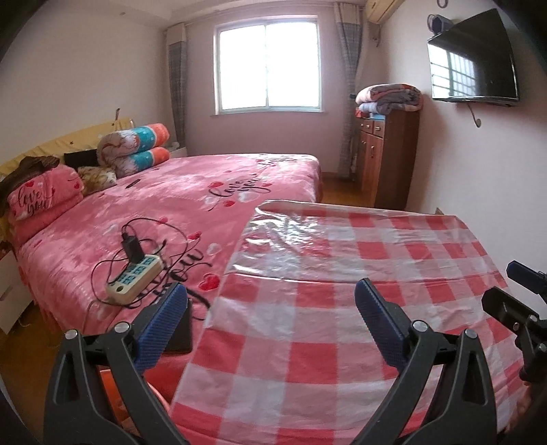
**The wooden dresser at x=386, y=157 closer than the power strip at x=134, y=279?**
No.

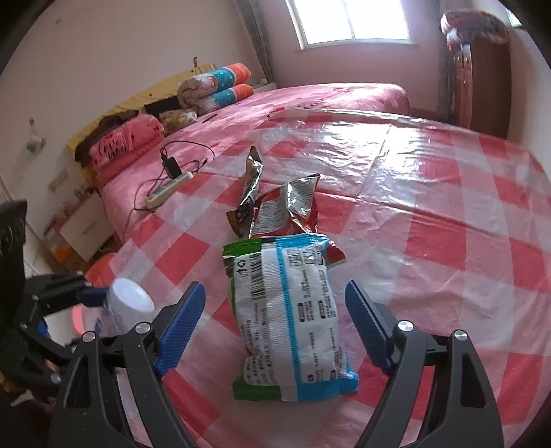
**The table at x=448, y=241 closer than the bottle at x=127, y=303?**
No.

